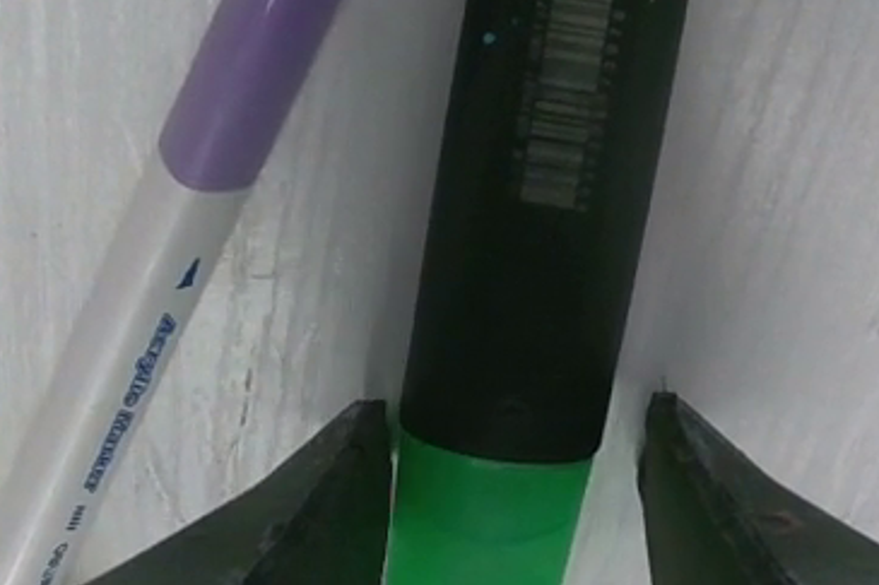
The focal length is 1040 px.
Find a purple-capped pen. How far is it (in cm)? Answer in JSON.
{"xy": [270, 22], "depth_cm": 11.8}
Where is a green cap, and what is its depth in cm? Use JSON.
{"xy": [482, 528], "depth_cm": 13.5}
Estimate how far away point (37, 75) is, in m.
0.128
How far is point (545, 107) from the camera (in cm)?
11.4
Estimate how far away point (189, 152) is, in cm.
12.5
